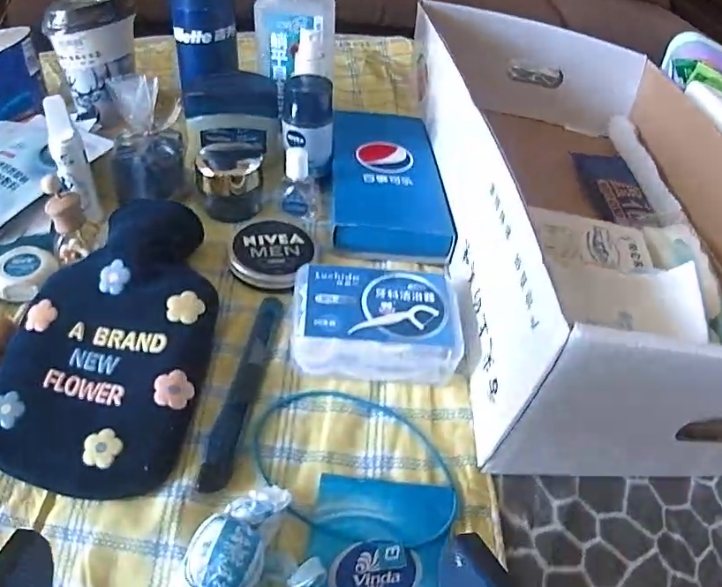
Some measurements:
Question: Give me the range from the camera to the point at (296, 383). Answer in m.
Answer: Approximately 0.282 m.

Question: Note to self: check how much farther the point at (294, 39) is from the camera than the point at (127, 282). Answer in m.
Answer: Depth difference is 0.097 m.

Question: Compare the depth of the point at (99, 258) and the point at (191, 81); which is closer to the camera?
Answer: That's the point at (99, 258).

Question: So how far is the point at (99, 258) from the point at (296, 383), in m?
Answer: Roughly 0.138 m in a straight line.

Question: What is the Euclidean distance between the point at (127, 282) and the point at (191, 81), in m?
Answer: They're about 0.177 m apart.

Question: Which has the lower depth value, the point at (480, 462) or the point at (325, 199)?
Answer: That would be the point at (480, 462).

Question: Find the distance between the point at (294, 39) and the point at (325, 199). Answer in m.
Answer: It comes to 0.131 m.

